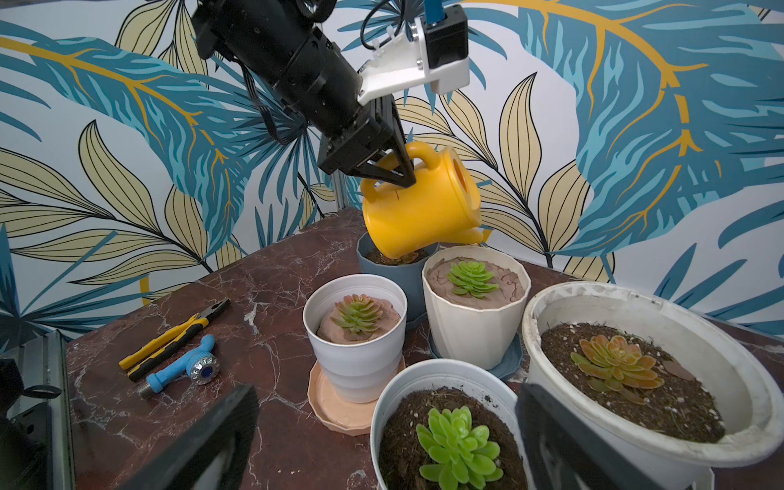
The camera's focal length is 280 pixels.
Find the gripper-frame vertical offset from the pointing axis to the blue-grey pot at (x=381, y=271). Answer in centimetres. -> down 13.0 centimetres
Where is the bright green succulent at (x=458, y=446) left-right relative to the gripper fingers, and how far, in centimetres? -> right 5.4 centimetres
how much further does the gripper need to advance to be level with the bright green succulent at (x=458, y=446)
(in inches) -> ~2.3 inches
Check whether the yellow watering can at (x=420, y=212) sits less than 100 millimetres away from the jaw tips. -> no
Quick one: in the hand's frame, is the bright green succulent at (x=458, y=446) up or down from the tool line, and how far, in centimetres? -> down 13.2 centimetres
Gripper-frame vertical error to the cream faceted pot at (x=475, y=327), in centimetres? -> down 14.1 centimetres
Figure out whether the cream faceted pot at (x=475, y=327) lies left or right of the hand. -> right
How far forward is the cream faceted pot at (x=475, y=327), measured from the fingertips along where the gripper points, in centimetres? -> ~18.5 centimetres
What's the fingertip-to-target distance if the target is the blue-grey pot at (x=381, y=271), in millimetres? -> ~310 millimetres
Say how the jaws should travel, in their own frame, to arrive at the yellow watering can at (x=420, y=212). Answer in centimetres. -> right 3.6 centimetres, down 2.2 centimetres, forward 22.4 centimetres
